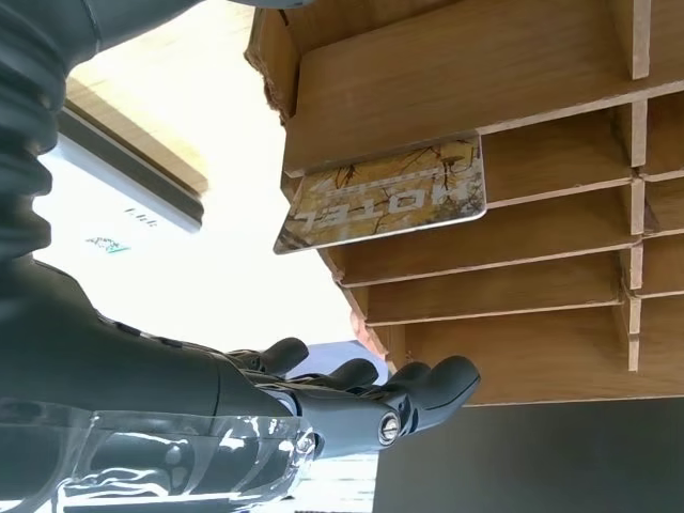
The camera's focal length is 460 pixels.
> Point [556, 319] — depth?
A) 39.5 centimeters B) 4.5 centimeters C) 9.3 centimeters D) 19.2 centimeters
D
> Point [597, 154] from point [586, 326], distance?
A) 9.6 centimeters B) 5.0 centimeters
A
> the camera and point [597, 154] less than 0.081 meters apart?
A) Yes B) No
B
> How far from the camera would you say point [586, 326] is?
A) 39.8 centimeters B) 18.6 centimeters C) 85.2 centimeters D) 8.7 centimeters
B
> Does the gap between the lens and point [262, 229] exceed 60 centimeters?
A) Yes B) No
B
